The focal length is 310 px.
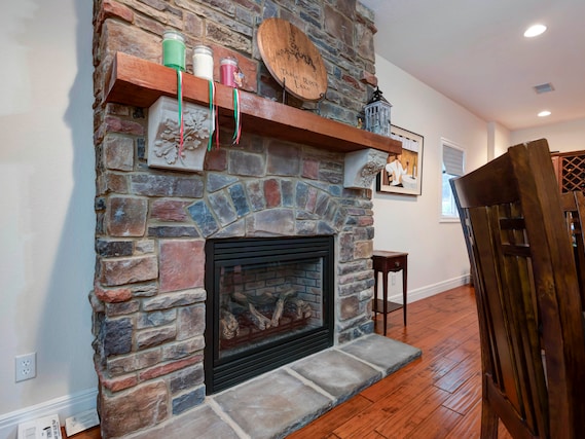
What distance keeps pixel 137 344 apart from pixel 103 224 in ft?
1.79

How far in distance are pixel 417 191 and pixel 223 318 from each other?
2591 millimetres

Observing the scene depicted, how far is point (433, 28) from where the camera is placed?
254 cm

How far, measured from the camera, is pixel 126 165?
135 centimetres

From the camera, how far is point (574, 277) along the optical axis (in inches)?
20.7

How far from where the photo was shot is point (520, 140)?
17.3 ft

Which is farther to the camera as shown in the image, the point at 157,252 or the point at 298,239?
the point at 298,239

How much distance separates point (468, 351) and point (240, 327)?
5.55 ft

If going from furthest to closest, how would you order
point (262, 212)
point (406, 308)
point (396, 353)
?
point (406, 308), point (396, 353), point (262, 212)

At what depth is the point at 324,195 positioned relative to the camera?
207 centimetres

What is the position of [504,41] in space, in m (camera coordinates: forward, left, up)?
(2.66, -1.89, 1.59)

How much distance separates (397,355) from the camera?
80.7 inches

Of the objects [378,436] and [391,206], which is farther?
[391,206]

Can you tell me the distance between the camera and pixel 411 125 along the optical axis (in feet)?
11.0

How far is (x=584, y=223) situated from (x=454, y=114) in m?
2.96

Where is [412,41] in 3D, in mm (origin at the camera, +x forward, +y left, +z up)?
(2732, -1092, 1609)

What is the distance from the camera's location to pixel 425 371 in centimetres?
194

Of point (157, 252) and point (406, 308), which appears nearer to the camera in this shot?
point (157, 252)

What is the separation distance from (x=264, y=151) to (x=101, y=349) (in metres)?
1.23

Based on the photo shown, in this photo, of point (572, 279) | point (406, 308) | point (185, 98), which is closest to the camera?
point (572, 279)

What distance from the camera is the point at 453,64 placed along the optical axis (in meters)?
3.09

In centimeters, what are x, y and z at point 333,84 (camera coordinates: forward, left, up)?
(211, -29, 93)

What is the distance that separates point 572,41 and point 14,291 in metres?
4.32
